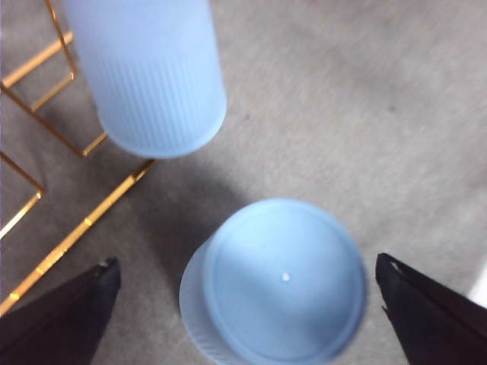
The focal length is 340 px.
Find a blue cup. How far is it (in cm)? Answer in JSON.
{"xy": [148, 52], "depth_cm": 14.8}
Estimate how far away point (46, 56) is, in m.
0.280
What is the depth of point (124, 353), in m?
0.215
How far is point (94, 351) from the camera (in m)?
0.106
